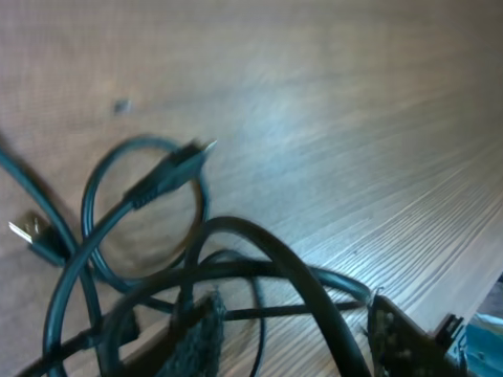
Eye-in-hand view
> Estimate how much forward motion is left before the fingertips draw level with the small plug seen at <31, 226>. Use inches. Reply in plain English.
The along-axis distance from the fingertips to the small plug seen at <31, 226> works out to 3 inches.
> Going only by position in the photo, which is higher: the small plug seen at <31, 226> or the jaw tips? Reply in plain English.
The small plug seen at <31, 226> is higher in the photo.
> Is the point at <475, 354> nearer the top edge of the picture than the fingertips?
No.
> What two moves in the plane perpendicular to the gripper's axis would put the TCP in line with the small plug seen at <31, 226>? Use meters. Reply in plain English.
To line the gripper up with the small plug seen at <31, 226> in its own frame, it should move 0.14 meters to the left and 0.02 meters down.
